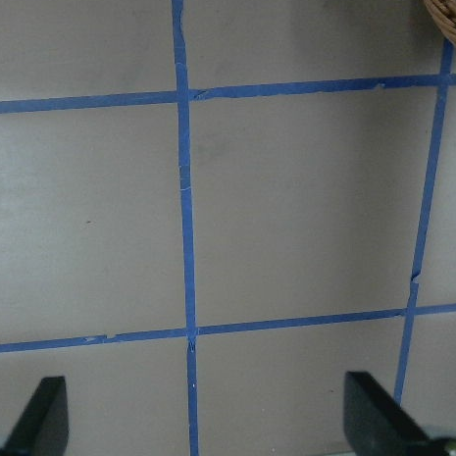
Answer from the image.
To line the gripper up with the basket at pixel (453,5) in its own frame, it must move 191 millimeters up.
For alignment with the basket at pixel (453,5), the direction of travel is right.
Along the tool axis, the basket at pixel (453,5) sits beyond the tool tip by 183 millimeters.
